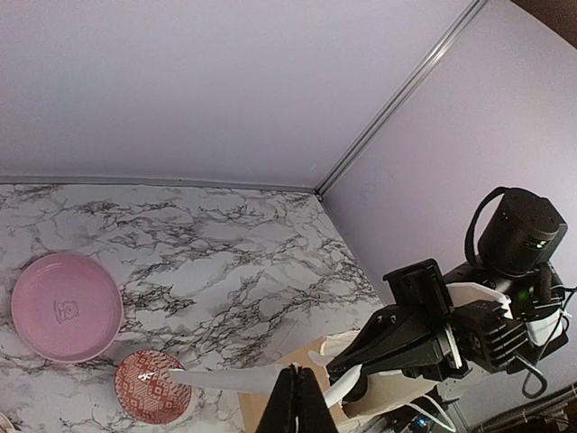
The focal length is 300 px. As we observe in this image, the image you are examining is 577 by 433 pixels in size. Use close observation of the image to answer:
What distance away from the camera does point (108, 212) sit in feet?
1.883

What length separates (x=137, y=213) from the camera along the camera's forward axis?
0.617m

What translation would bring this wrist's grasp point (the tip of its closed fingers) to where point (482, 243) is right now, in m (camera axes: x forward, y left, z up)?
(0.138, -0.163, 0.035)

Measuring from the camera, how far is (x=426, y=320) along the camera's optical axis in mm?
205

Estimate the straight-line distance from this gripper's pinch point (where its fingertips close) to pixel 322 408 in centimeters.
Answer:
2.6

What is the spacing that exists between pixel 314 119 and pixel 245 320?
56.8cm

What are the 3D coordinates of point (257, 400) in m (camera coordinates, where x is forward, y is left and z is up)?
(0.426, 0.059, -0.283)

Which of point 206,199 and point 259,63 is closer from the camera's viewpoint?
point 259,63

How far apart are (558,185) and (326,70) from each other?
670mm

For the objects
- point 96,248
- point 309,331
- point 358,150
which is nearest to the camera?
point 96,248

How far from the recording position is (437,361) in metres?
0.193

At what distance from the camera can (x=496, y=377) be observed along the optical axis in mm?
670

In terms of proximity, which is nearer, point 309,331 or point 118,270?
point 118,270

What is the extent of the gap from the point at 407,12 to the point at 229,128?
563 millimetres

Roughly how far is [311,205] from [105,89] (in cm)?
72.4

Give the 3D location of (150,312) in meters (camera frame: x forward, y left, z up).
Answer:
(0.495, 0.262, -0.163)

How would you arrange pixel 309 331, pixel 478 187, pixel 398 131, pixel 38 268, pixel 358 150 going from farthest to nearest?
pixel 358 150
pixel 398 131
pixel 478 187
pixel 309 331
pixel 38 268

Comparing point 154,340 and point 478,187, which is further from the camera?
point 478,187

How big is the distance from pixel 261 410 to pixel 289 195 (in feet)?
2.290

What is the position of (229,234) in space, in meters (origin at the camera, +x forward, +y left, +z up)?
(0.737, 0.159, -0.028)

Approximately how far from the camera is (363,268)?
1.025 m

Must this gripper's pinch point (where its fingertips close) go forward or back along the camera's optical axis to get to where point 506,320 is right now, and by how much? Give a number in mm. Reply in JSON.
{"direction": "forward", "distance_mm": 38}

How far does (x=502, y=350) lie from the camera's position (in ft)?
0.408

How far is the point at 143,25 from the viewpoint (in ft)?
1.372

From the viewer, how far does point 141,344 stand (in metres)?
0.449

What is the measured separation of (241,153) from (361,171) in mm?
435

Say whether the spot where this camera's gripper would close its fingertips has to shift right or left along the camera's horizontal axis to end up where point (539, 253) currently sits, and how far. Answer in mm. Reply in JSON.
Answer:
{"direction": "right", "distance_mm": 198}
